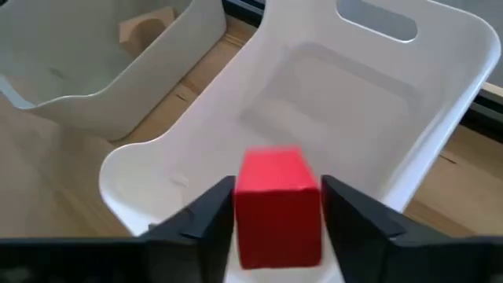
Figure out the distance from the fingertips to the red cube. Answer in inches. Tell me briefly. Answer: roughly 1.0 inches
